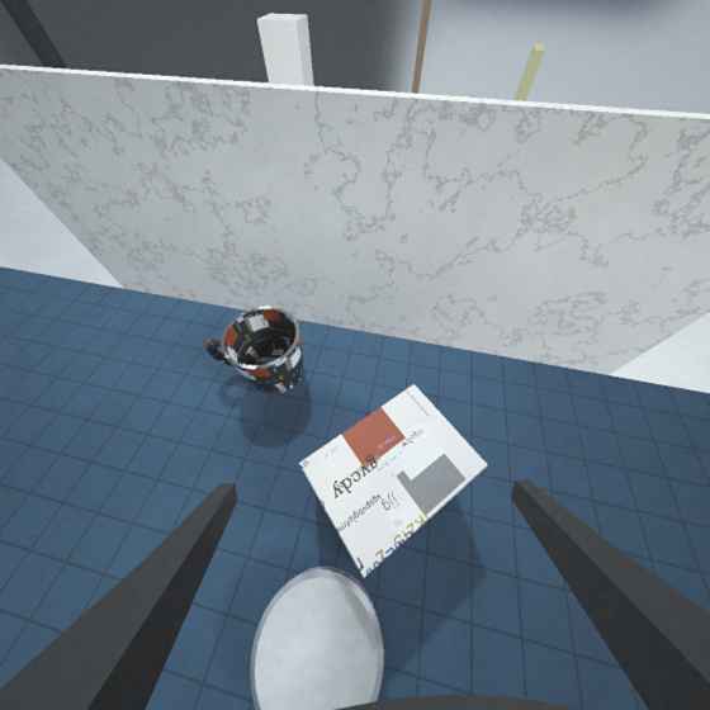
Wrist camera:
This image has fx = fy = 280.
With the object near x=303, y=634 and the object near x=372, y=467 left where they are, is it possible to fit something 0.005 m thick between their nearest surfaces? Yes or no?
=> Yes.
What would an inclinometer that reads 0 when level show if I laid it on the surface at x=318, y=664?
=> 0°.
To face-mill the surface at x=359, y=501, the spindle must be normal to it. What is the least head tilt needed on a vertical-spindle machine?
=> 0°.
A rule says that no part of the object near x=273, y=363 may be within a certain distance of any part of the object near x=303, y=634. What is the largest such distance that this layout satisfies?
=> 0.159 m.
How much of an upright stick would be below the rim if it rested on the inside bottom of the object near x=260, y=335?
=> 0.066 m.
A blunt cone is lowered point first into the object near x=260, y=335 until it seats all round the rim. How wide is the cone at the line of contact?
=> 0.069 m.
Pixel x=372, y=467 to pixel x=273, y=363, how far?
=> 0.127 m.
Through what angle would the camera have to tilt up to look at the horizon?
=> 57°.
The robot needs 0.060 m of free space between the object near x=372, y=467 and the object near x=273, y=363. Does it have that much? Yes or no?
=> Yes.
